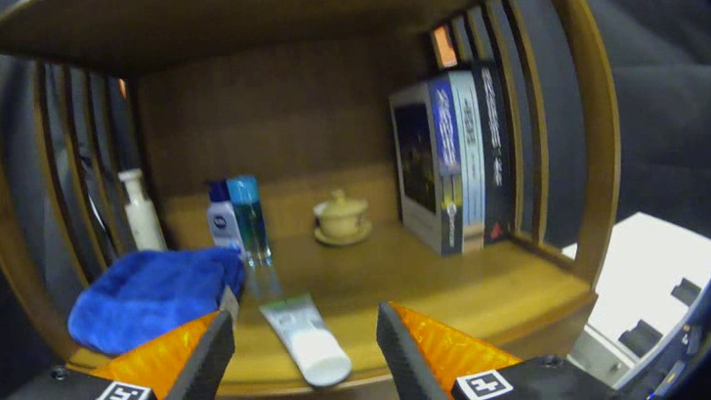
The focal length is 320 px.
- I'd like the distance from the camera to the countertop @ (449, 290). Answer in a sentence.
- The z-distance from the camera to the countertop @ (449, 290) is 32.2 cm.
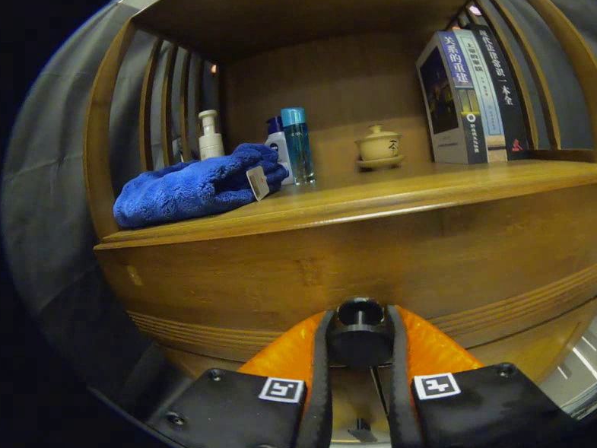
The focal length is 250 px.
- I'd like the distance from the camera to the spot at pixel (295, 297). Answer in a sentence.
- The z-distance from the camera to the spot at pixel (295, 297) is 16.0 cm.
